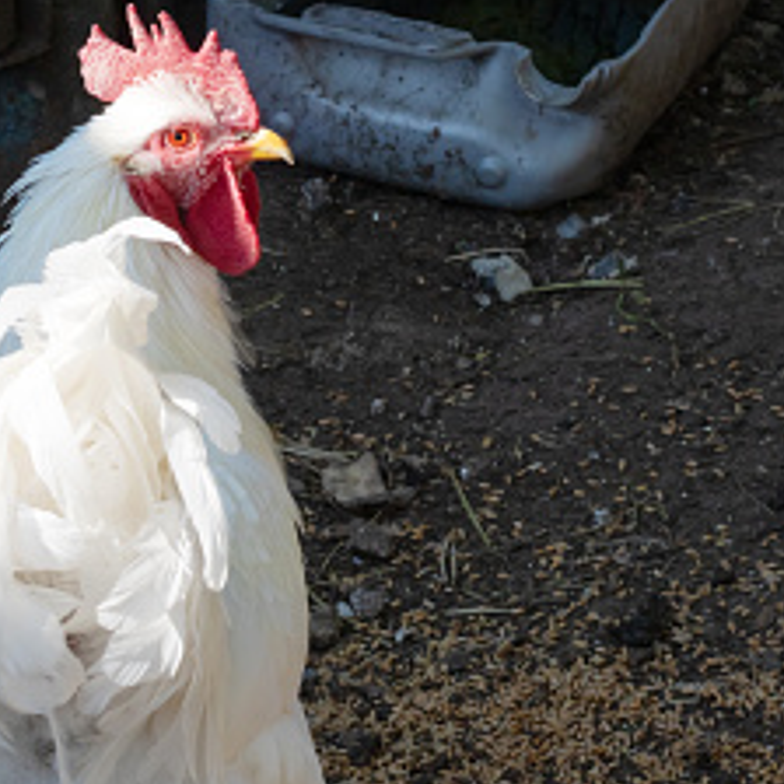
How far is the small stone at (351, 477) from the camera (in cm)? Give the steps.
Edge pixels: (323, 492), (382, 476)
Real size ≈ 13.3 cm
Size in pixels = √((382 − 323)² + (492 − 476)²) = 61 px
Focal length ≈ 2030 px
Depth = focal length × real size / size in pixels = 2030 × 13.3 / 61 = 442.6 cm
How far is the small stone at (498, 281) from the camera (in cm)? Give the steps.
Edge pixels: (474, 257), (514, 301)
Real size ≈ 14.3 cm
Size in pixels = √((514 − 474)² + (301 − 257)²) = 59 px
Depth = focal length × real size / size in pixels = 2030 × 14.3 / 59 = 492.0 cm
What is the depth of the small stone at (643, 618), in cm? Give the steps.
Edge pixels: (618, 644), (667, 598)
Real size ≈ 13.0 cm
Size in pixels = √((667 − 618)² + (644 − 598)²) = 67 px
Depth = focal length × real size / size in pixels = 2030 × 13.0 / 67 = 393.9 cm
